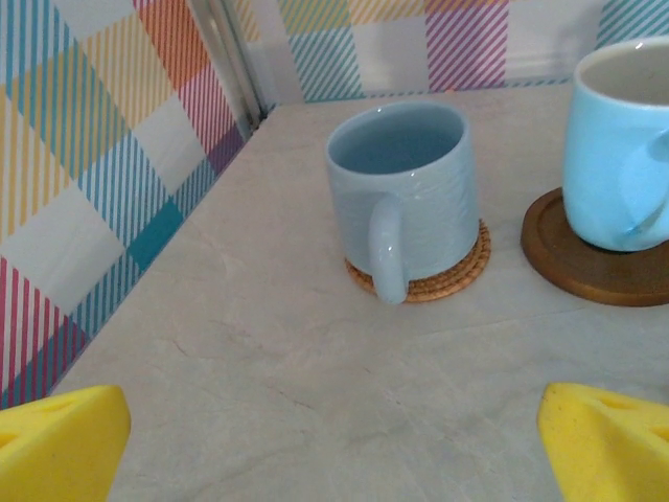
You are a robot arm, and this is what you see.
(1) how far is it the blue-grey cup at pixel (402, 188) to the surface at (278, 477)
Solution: Somewhere around 7 in.
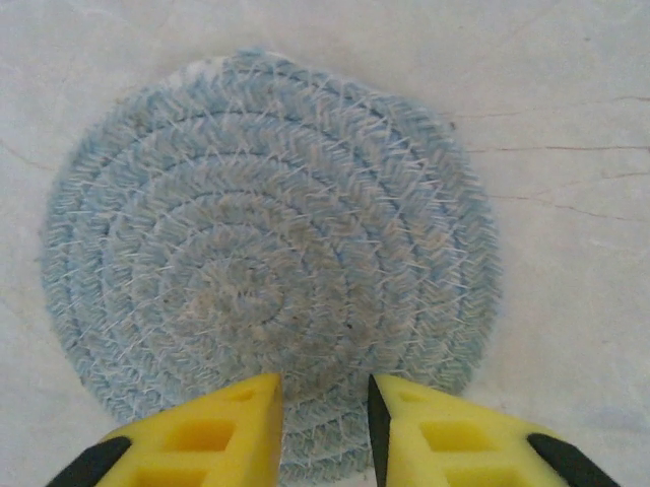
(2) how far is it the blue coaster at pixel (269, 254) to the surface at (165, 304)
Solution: Somewhere around 1 in.
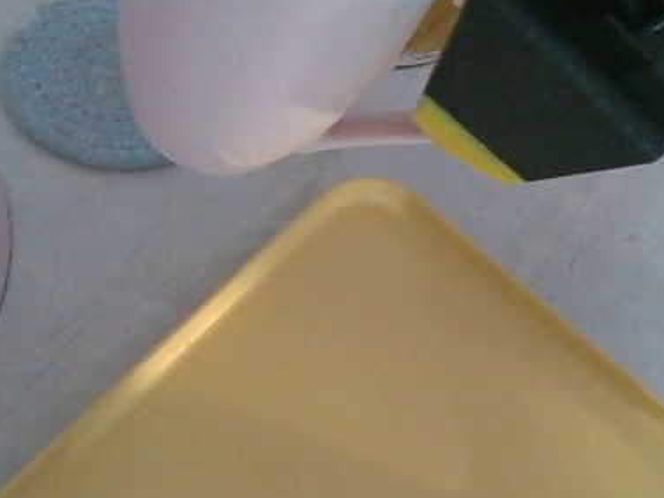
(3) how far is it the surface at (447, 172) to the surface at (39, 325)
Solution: Somewhere around 8 in.
